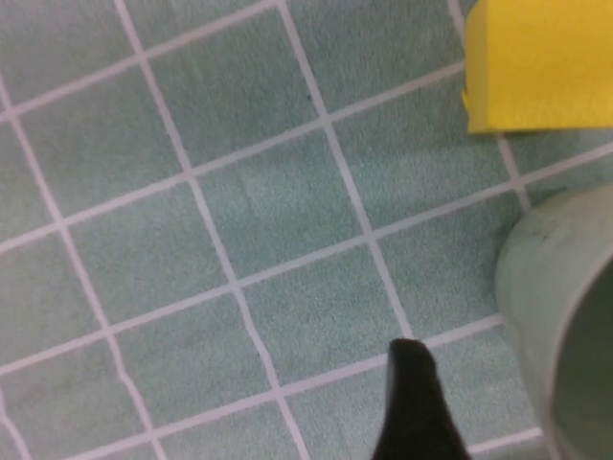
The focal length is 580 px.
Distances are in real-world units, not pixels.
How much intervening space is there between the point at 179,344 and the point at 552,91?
0.476 ft

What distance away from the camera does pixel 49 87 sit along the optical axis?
0.204m

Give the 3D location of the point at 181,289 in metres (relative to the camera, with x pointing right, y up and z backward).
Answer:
(-0.045, -0.019, -0.207)

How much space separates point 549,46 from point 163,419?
0.572 feet

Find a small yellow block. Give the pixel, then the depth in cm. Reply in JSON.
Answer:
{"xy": [536, 62], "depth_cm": 15.5}

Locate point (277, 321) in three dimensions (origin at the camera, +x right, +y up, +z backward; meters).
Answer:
(-0.011, -0.030, -0.205)

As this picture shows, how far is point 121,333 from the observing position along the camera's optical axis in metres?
0.211

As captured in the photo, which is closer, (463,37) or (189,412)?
(463,37)

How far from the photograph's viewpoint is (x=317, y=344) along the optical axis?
20.5 cm

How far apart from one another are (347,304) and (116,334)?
0.084 m

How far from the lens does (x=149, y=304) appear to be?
20.9 cm

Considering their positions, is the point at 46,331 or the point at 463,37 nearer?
the point at 463,37

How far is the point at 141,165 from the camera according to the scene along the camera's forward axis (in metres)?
0.204

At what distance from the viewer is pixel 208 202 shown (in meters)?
0.203

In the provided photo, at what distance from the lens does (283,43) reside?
0.196 metres

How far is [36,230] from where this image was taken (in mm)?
210

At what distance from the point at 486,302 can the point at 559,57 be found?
0.271 ft
